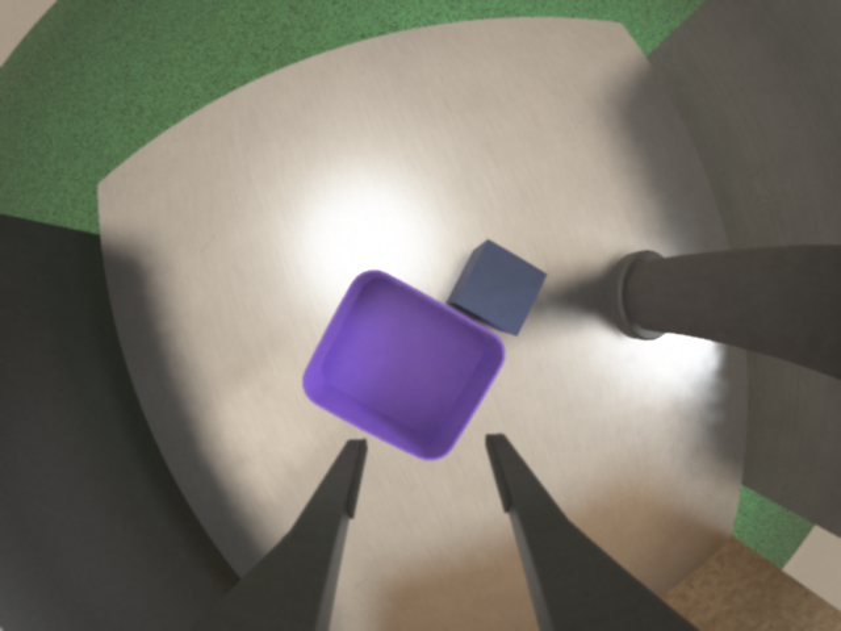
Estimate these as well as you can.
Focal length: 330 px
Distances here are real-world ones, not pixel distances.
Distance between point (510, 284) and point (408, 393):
4.9 inches
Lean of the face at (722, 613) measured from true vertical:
0°
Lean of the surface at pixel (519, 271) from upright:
90°
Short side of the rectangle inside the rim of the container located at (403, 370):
4.0 inches
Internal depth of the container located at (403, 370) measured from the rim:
2.0 inches
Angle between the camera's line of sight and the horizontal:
86°
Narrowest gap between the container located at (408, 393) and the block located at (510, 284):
0.2 inches
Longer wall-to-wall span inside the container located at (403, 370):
4.5 inches
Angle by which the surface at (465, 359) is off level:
0°
